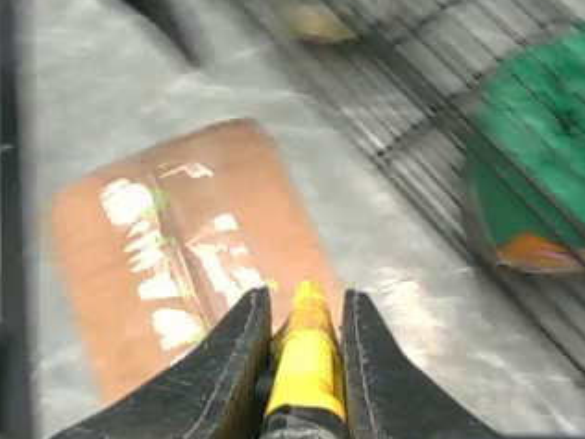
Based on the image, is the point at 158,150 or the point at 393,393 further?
the point at 158,150

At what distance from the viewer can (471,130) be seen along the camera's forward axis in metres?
0.43

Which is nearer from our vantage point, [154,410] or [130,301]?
[154,410]

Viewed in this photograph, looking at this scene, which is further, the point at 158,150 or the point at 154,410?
the point at 158,150

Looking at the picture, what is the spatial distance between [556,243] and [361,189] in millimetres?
165

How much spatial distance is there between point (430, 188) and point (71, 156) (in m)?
0.28

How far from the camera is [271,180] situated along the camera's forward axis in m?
0.31

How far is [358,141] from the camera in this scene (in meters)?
0.55

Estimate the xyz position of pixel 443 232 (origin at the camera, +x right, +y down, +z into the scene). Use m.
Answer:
(0.108, 0.009, 0.515)

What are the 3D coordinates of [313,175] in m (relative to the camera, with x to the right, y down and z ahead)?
(0.016, -0.033, 0.548)

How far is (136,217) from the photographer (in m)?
0.30

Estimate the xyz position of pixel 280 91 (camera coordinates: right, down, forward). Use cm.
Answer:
(-0.9, -10.1, 57.7)

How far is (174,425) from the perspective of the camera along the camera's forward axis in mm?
81

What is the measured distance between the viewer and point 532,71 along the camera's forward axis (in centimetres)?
41.4

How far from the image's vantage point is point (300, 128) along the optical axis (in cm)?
56.3

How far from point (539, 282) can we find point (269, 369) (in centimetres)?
40.9

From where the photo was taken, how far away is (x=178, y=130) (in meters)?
0.57

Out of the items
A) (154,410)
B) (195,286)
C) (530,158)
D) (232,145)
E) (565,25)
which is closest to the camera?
(154,410)

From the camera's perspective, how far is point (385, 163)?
53.9 cm

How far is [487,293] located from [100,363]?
300 mm

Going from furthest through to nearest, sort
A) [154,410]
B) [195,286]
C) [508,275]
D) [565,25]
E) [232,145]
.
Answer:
[565,25] → [508,275] → [232,145] → [195,286] → [154,410]

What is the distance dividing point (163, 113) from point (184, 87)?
27mm

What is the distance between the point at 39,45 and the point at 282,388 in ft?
1.92
